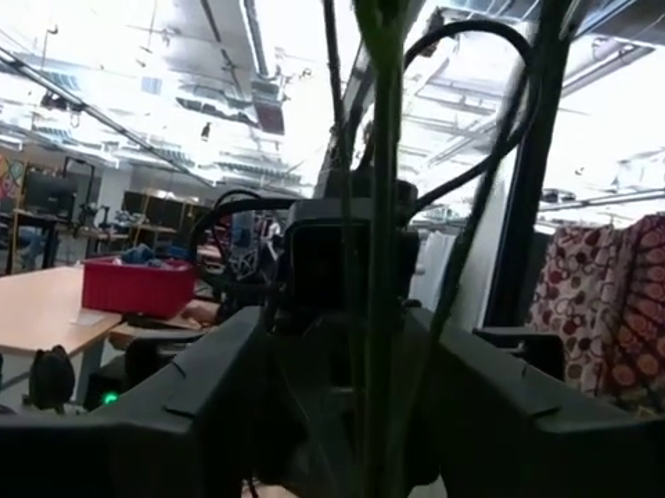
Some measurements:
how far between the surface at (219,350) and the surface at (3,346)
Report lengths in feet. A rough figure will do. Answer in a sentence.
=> The straight-line distance between the surface at (219,350) and the surface at (3,346) is 5 ft.
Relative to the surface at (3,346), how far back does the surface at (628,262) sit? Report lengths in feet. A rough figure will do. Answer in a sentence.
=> The depth of the surface at (628,262) minus the depth of the surface at (3,346) comes out to 5 ft.
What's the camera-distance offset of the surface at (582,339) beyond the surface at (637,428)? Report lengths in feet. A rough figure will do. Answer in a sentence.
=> The surface at (582,339) sits deeper in the scene than the surface at (637,428), by 10 ft.
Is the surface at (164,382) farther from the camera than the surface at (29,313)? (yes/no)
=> no
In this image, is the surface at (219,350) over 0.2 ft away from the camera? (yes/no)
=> yes
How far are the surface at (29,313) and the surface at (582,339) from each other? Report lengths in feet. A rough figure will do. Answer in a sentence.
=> A string stretched from the surface at (29,313) to the surface at (582,339) would measure 11 ft.
